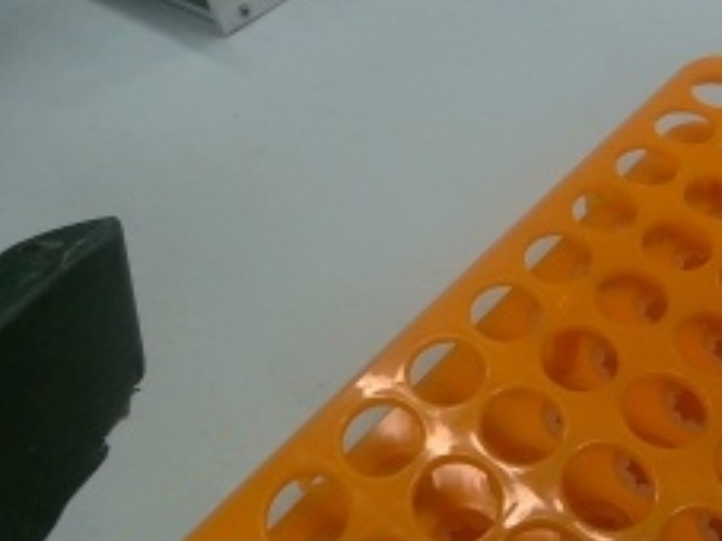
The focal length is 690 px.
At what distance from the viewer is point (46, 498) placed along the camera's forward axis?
73 mm

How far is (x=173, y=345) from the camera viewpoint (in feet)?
0.83

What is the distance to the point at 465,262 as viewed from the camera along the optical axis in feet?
0.82

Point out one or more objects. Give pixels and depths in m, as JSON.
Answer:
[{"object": "orange rack", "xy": [644, 389], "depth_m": 0.154}]

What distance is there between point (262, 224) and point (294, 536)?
0.510 feet

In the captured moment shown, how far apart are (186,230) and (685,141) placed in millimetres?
193

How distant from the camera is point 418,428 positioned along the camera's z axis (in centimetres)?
15.9

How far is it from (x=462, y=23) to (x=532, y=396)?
0.25m

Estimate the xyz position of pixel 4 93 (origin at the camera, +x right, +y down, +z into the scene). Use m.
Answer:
(-0.190, -0.096, 0.388)

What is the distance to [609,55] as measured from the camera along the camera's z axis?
0.32 meters

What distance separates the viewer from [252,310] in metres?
0.26

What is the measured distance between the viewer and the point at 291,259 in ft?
0.88

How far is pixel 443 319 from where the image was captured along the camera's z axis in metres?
0.17

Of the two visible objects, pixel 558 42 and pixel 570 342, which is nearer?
pixel 570 342

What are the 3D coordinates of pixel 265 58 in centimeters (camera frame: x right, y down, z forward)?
(-4.9, -11.1, 36.5)

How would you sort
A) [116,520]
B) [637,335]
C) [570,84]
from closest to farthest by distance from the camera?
[637,335] < [116,520] < [570,84]

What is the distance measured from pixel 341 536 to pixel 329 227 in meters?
0.15

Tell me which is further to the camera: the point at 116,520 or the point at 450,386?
the point at 116,520
